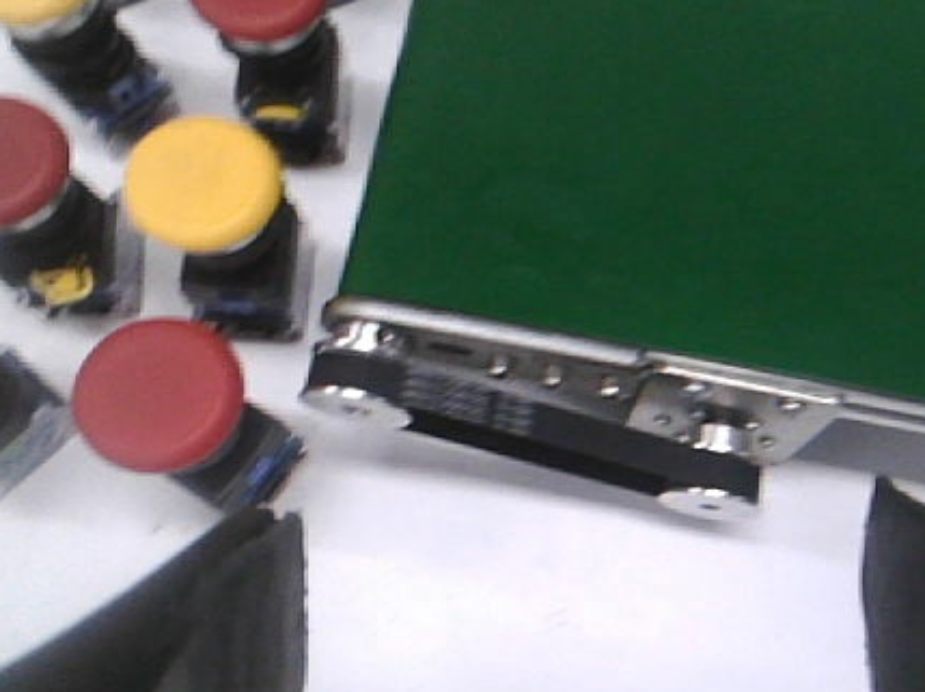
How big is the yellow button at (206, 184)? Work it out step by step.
Actual span ≈ 3.7 cm
Edge pixels: (123, 184), (281, 184)
Span in the image = 281 - 123 = 158 px
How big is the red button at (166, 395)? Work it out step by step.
Actual span ≈ 3.7 cm
Edge pixels: (74, 395), (242, 395)
Span in the image = 242 - 74 = 168 px
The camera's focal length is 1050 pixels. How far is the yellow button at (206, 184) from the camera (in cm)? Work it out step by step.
Depth = focal length × actual span / span in the image = 1050 × 3.7 / 158 = 24.6 cm
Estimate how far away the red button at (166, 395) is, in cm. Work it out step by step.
Depth = focal length × actual span / span in the image = 1050 × 3.7 / 168 = 23.1 cm
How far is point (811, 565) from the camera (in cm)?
31.6
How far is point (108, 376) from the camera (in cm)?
24.6
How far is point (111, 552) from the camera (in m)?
0.304
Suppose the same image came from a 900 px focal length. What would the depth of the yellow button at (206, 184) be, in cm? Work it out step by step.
Depth = focal length × actual span / span in the image = 900 × 3.7 / 158 = 21.1 cm
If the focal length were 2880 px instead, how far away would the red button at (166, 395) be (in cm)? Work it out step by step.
Depth = focal length × actual span / span in the image = 2880 × 3.7 / 168 = 63.4 cm
